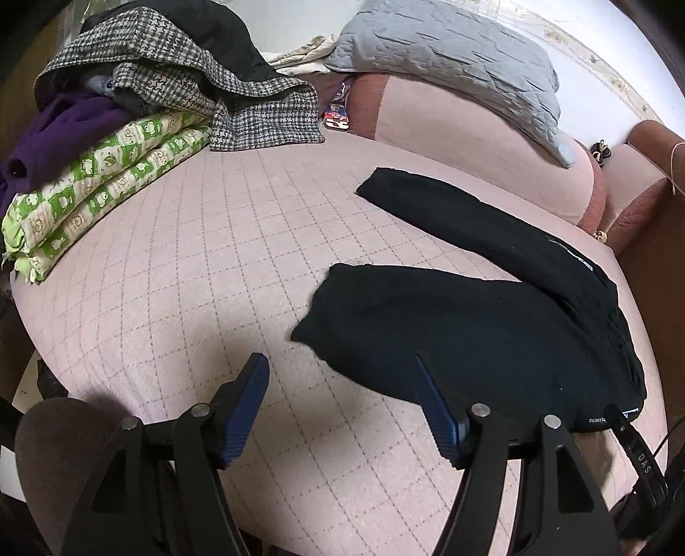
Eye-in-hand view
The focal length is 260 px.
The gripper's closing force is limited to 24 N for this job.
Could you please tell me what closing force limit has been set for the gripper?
24 N
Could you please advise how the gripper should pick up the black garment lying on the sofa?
Pinch a fold of the fabric gently and lift it slowly so it doesn't snag or drag.
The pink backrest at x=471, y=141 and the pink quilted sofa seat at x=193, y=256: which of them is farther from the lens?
The pink backrest
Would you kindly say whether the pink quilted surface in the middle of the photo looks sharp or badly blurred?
Reasonably sharp
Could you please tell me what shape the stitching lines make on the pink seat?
A grid of diamonds or squares
